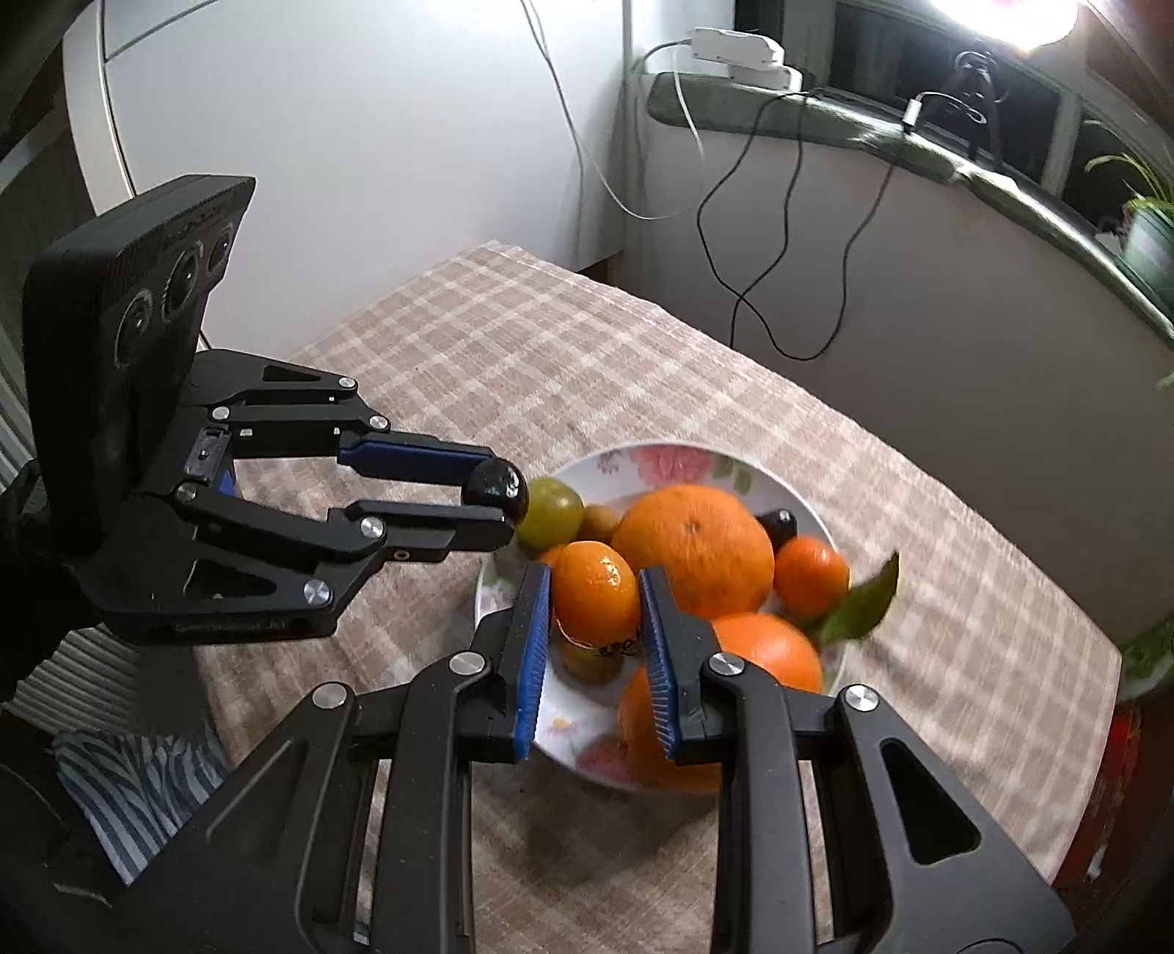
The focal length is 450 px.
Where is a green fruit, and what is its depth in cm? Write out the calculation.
Position in the image: (552, 521)
Edges: (541, 550), (561, 481)
Size in pixels = √((561 − 541)² + (550 − 481)²) = 72 px
True size ≈ 3.3 cm
Distance from the camera = focal length × true size ÷ size in pixels = 450 × 3.3 ÷ 72 = 20.6 cm
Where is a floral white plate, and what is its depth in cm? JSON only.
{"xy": [577, 717], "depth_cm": 17.2}
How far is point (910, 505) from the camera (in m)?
0.251
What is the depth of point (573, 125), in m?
0.480
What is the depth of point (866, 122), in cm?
31.6
